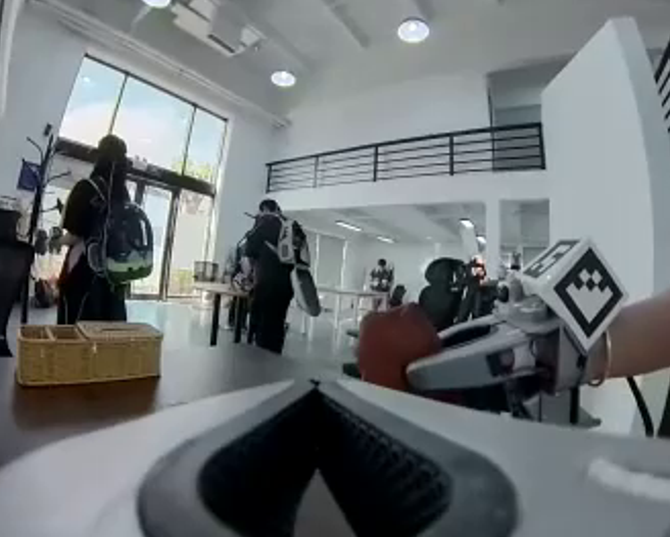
depth margin the spot at pixel (231, 160) over the spot at pixel (33, 286)	2.9 m
the spot at pixel (256, 31) camera depth	4.8 m
the spot at pixel (387, 7) depth value	4.5 m
distance from camera to the spot at pixel (497, 43)	4.4 m
estimated depth of the spot at pixel (411, 105)	5.4 m
